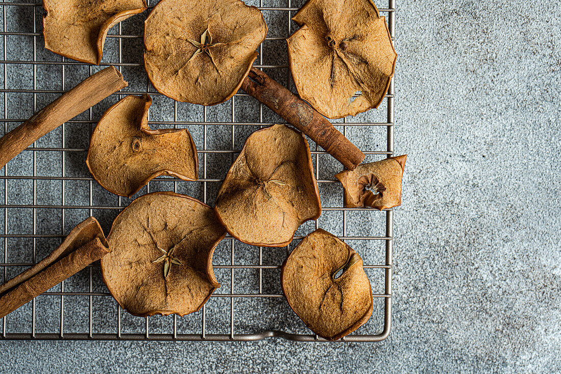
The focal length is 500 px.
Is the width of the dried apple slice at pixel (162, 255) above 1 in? Yes.
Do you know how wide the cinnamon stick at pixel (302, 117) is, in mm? I'd say 13 mm.
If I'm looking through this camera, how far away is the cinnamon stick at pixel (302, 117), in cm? Somewhere near 25.1 cm.
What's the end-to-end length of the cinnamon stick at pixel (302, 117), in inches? It comes to about 2.8 in.
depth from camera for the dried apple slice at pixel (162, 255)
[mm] The dried apple slice at pixel (162, 255) sits about 256 mm away.
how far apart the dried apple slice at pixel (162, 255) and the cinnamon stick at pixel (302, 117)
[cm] Around 10.1 cm, point to point.
